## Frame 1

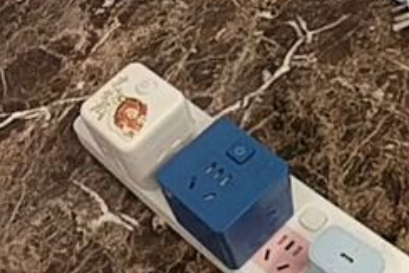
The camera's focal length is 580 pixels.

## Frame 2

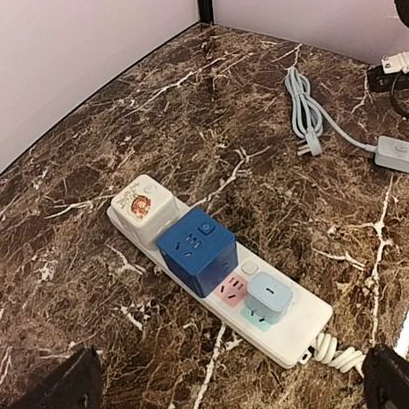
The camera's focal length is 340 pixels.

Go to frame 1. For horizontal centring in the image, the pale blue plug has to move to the left.
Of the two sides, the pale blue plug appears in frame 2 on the right.
